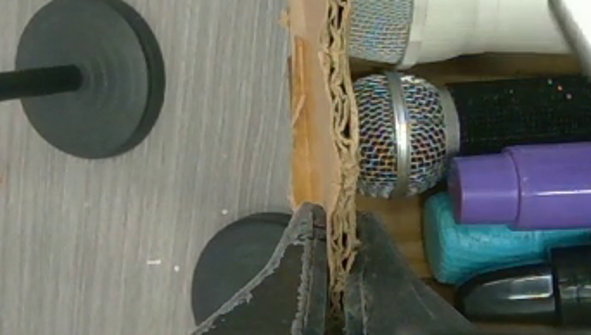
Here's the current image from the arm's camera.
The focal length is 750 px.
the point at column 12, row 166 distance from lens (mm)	548
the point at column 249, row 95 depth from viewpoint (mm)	465
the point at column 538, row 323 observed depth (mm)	258
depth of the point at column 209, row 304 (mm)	489
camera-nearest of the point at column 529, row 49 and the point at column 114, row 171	point at column 529, row 49
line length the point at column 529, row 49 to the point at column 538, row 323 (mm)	98
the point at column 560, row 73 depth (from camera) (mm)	293
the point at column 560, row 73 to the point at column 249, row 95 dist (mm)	218
